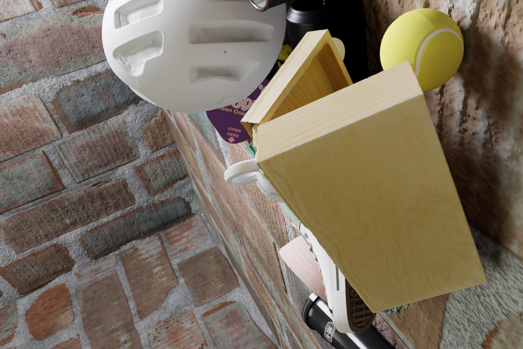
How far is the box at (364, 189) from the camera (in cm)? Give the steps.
Endpoints: (309, 31), (402, 305)
Actual size ≈ 27.3 cm
Size in pixels = √((402 - 309)² + (305 - 31)²) = 289 px
Focal length ≈ 440 px
Depth = focal length × actual size / size in pixels = 440 × 27.3 / 289 = 41.6 cm
